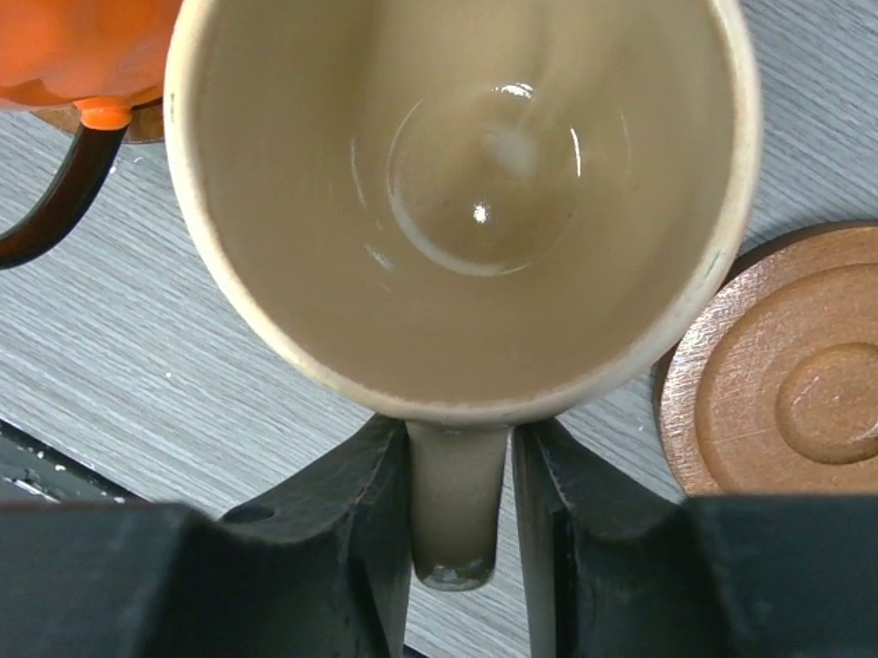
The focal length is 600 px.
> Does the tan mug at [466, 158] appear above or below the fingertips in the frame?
Above
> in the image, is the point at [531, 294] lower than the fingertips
No
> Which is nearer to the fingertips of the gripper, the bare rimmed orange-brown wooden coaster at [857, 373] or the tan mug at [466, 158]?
The tan mug
